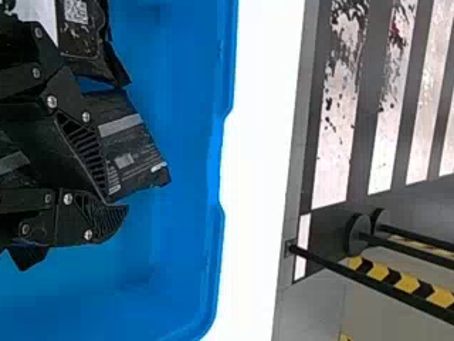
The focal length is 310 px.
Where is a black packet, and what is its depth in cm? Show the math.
Position in the image: (135, 164)
Edge pixels: (116, 90), (140, 189)
Size in the image = √((140 − 116)² + (189 − 90)²) = 102 px
Physical size ≈ 7.6 cm
Depth = focal length × physical size / size in the image = 310 × 7.6 / 102 = 23.1 cm
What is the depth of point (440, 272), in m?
2.066
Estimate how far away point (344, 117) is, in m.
1.925
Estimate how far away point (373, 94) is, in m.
2.122
